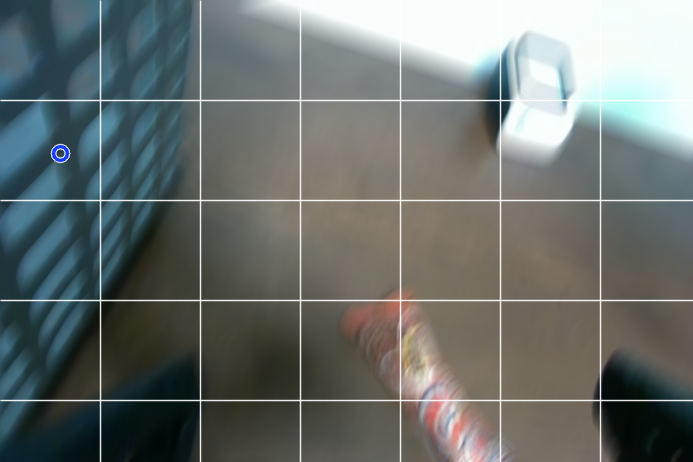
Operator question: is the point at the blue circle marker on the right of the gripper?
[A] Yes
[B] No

B

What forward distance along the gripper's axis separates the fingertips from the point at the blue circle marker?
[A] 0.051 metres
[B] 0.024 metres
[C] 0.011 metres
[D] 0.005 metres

A

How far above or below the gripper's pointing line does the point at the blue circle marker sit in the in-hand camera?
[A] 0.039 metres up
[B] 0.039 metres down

A

